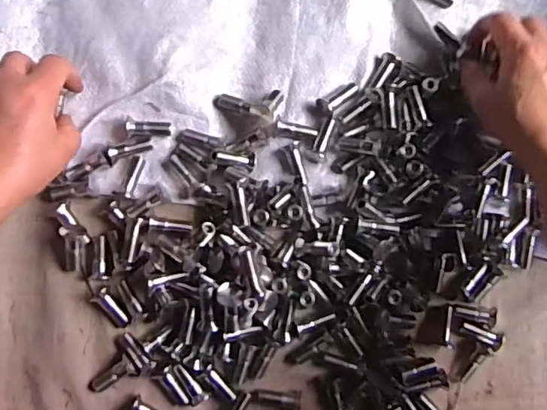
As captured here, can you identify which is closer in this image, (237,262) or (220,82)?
(237,262)

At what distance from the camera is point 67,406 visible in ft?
1.41

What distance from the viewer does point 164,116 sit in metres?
0.46

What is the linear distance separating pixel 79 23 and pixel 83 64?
0.04m

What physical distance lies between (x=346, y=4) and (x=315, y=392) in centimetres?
31.7

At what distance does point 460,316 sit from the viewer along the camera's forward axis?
0.47 metres

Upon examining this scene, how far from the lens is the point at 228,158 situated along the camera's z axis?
1.481 feet

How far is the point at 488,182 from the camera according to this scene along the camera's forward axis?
1.569 ft

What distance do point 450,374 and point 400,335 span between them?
0.193 ft

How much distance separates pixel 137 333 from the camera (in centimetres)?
44.4

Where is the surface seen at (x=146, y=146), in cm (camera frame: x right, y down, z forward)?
(-10.2, -4.6, 45.7)

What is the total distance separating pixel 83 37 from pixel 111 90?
49 millimetres

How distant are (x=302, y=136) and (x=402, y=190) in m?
0.09

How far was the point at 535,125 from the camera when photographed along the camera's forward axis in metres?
0.40

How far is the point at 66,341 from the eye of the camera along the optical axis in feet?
1.42

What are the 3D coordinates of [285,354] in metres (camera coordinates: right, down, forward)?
(0.010, 0.121, 0.452)

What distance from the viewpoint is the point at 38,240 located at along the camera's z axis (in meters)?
0.45

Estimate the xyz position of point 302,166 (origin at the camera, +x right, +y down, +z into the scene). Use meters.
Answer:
(0.024, -0.031, 0.466)

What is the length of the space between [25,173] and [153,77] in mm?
130
